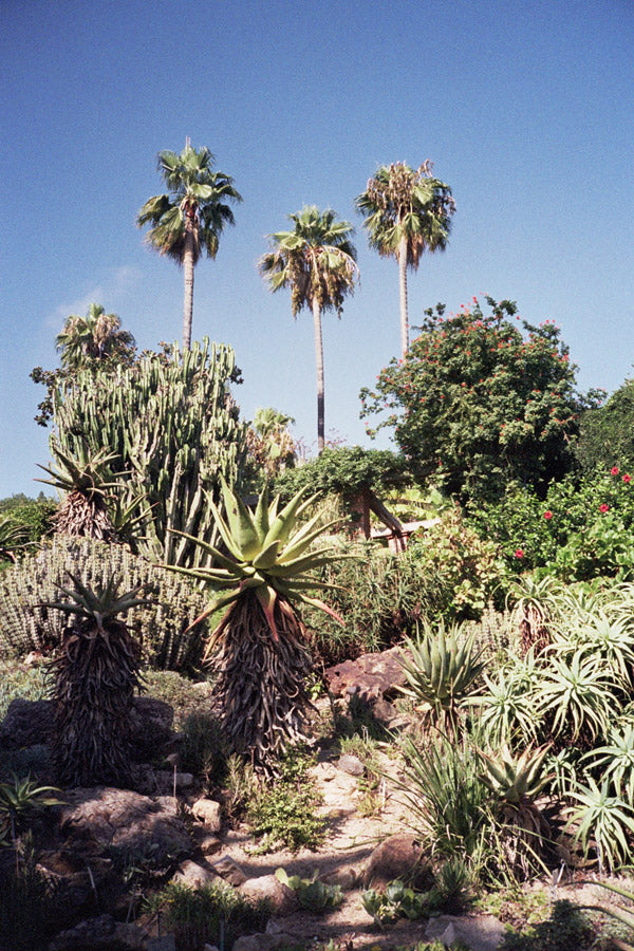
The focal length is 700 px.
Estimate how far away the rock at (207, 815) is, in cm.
553.9
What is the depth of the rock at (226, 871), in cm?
466.0
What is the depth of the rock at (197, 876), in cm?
450.8
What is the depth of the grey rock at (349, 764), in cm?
671.5
